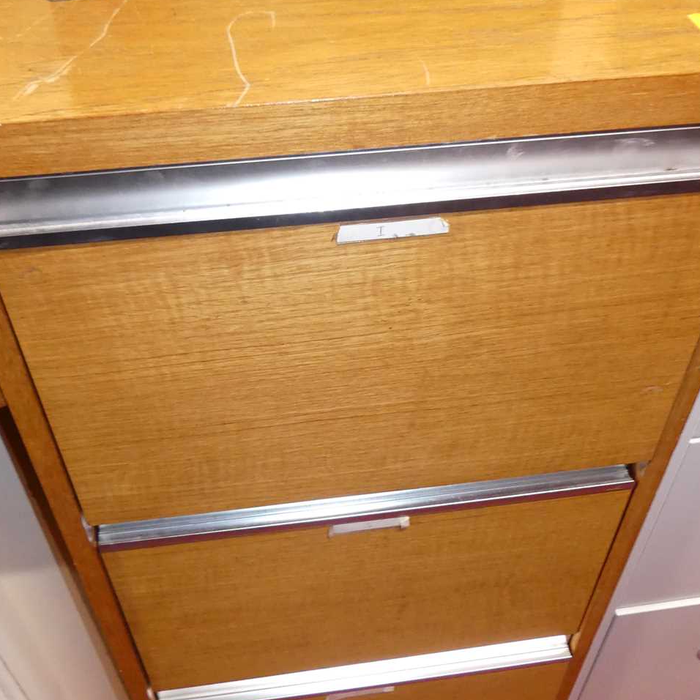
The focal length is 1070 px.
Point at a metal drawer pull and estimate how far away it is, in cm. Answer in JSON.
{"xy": [361, 506], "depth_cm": 84.1}
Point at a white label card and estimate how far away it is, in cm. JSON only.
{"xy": [391, 230], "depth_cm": 66.9}
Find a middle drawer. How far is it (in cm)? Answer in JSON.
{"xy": [367, 587], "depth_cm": 92.6}
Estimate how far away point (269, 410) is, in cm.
75.3
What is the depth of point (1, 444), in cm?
84.1
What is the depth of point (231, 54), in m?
0.651
